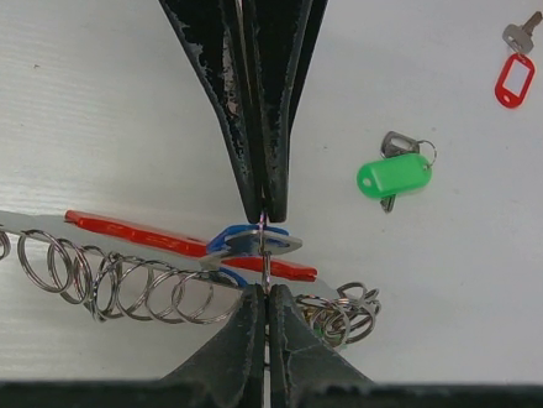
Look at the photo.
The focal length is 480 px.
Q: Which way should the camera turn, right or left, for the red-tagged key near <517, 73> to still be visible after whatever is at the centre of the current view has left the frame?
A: right
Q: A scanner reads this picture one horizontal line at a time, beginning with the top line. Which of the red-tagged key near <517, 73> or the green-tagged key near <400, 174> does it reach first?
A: the red-tagged key
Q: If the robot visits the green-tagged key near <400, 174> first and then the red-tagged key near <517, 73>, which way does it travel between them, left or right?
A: right
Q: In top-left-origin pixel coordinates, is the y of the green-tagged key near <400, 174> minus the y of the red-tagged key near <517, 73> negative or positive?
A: positive
